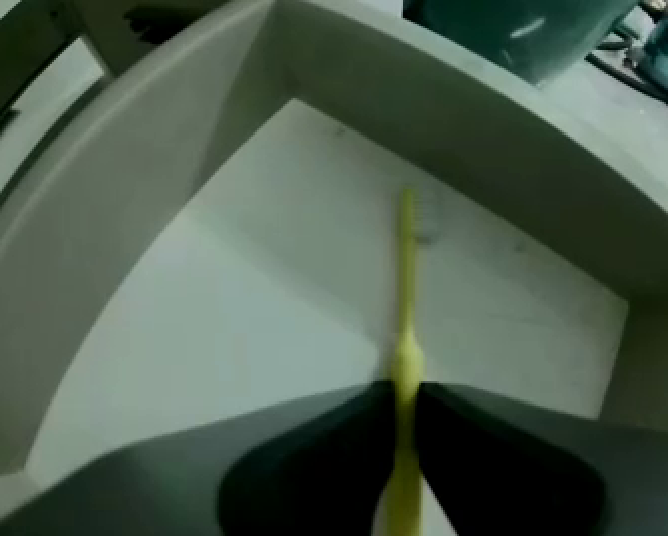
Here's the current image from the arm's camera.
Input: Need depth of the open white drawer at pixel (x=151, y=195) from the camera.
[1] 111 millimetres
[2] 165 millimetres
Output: 1
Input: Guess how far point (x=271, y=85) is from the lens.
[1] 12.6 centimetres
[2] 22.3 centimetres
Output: 1
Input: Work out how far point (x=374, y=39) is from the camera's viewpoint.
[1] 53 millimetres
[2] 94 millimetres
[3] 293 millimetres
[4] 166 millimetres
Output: 2
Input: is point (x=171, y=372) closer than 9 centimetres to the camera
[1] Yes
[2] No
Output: 2
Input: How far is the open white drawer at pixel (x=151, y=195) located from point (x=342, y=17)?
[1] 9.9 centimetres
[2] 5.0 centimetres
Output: 1
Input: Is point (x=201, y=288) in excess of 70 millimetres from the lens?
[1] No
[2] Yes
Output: 2
